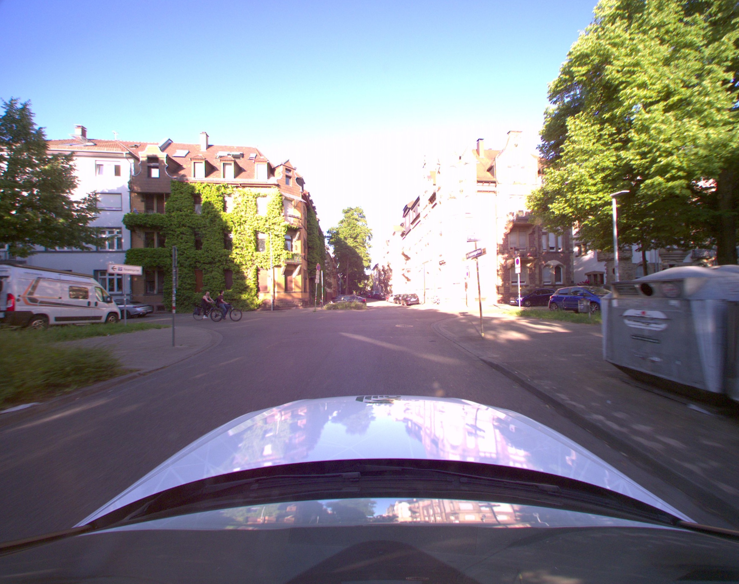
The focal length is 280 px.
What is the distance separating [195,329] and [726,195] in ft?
76.3

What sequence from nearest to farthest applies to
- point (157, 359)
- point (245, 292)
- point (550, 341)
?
point (157, 359)
point (550, 341)
point (245, 292)

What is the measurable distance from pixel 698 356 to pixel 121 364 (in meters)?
8.64

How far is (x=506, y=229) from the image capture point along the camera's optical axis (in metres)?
28.0

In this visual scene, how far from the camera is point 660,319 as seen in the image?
3405 millimetres

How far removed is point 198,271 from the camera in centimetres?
2489

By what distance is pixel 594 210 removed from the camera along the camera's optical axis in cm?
1262

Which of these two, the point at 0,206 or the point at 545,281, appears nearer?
the point at 0,206

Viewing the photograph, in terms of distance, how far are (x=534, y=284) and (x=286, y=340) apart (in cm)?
2745

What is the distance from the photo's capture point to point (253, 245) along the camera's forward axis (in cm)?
2487

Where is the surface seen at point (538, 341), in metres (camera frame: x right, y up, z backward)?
(4.33, -1.34, -7.31)

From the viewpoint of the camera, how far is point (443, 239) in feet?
94.1

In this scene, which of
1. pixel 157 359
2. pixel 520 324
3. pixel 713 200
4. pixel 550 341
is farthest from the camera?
pixel 713 200

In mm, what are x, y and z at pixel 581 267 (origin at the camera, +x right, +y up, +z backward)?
(25668, 2832, -34384)

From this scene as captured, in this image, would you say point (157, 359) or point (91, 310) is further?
point (91, 310)

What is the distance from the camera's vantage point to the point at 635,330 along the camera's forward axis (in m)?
3.73

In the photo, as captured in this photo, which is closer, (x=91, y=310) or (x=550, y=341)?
(x=550, y=341)

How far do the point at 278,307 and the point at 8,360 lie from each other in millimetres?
21572

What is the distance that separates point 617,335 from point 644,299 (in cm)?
69

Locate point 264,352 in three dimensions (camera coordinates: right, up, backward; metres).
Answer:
(-2.85, -1.59, -7.15)

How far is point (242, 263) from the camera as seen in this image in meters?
24.7

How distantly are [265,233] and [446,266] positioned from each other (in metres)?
18.1

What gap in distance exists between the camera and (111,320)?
1253 cm
